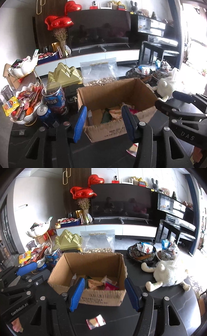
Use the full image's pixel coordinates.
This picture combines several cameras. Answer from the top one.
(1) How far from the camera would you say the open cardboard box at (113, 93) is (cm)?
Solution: The depth is 34.2 cm.
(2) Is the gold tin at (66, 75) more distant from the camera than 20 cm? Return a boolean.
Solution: True
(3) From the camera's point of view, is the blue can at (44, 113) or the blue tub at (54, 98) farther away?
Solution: The blue tub is further.
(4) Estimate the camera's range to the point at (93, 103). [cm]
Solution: I'd estimate 34.4 cm.
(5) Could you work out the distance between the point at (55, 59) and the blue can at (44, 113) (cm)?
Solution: About 118.0 cm.
